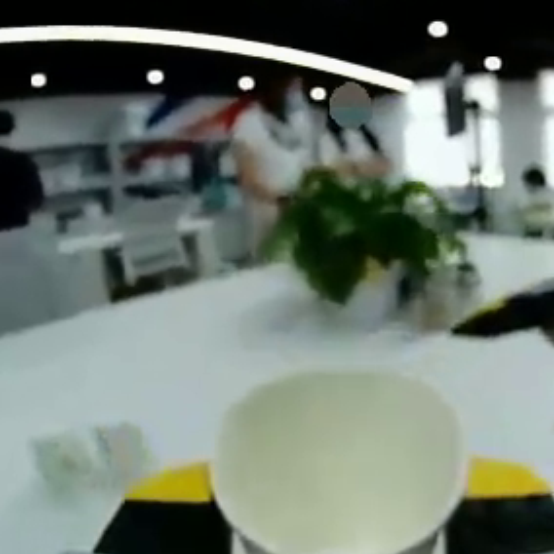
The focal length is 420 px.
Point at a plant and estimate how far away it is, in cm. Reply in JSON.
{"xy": [344, 231], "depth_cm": 69.1}
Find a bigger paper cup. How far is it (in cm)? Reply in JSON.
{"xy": [340, 474], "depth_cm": 12.4}
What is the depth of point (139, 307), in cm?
102.0
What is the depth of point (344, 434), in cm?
12.1
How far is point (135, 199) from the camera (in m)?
4.977
